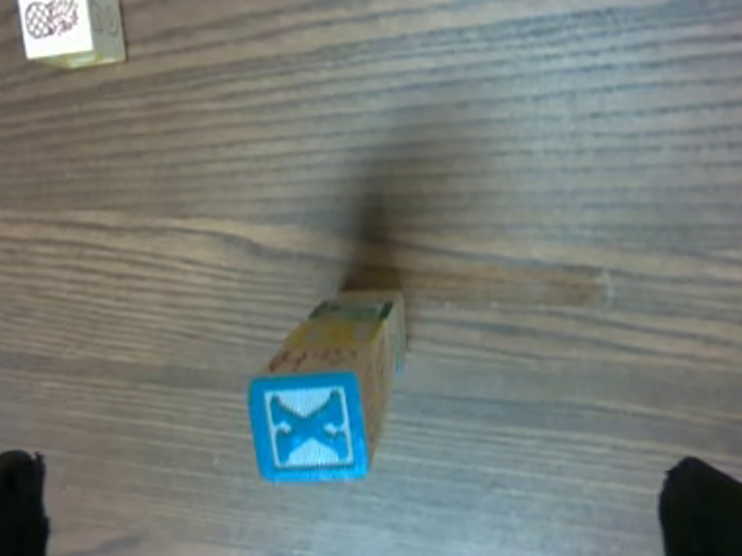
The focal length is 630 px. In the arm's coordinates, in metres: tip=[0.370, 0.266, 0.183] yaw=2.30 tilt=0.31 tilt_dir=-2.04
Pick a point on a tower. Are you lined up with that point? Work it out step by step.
Tower: pixel (325, 397)
Where the gripper would land: (422, 275)
Error right in the picture ≈ -0.020 m
Error up in the picture ≈ -0.012 m
Picture right, in the arm's axes = (cos(yaw), sin(yaw)) = (cos(2.30), sin(2.30)) = (-0.666, 0.746)
Picture up, in the arm's axes = (-sin(yaw), cos(yaw)) = (-0.746, -0.666)
Move = error right × picture right + error up × picture up = -0.020 × (-0.666, 0.746) + (-0.012) × (-0.746, -0.666) = (0.022, -0.007) m
Goal = tip + move = (0.370, 0.266) + (0.022, -0.007) = (0.392, 0.259) m
Length of the move = √(0.022² + (-0.007)²) = 0.023 m
Lined up (within 0.02 m)? 0.023 ≥ 0.02, so no
